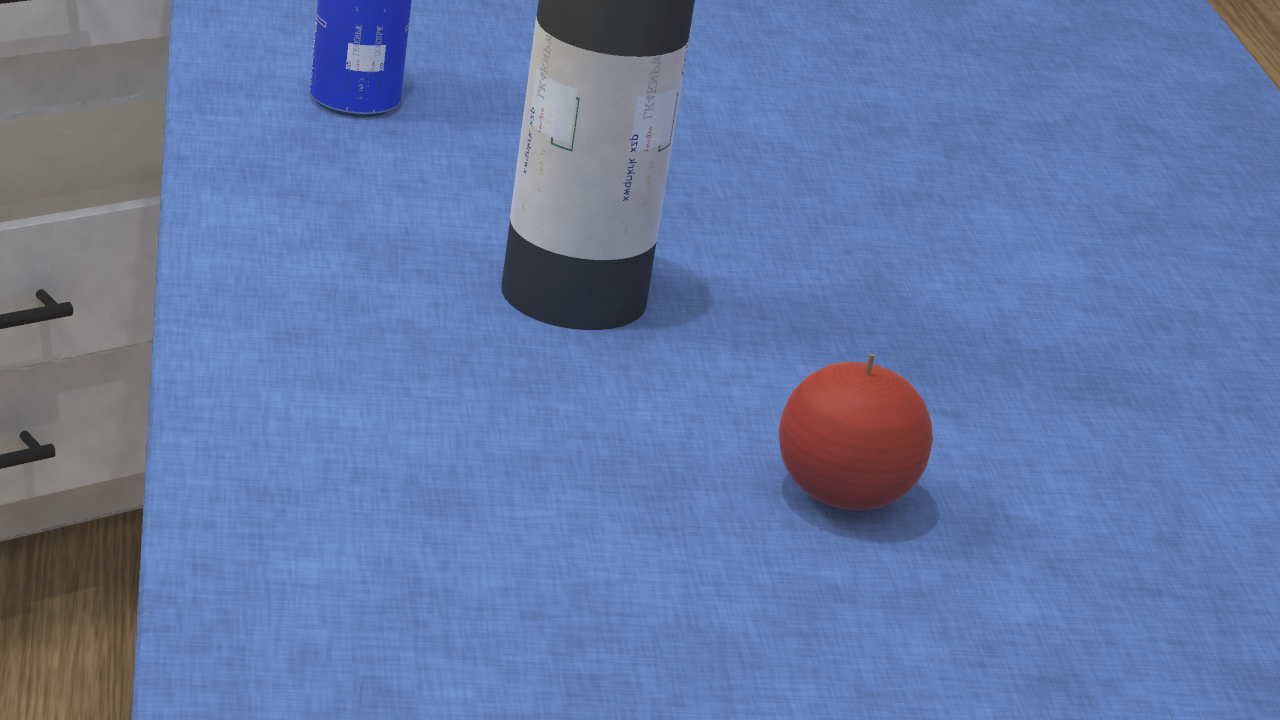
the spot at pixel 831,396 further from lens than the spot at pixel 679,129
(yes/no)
no
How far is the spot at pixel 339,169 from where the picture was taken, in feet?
5
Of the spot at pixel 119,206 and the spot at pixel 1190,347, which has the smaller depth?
spot at pixel 1190,347
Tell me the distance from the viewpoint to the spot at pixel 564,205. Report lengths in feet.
5
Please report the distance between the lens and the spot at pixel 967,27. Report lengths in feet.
6
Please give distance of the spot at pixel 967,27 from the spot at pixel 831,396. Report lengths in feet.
2
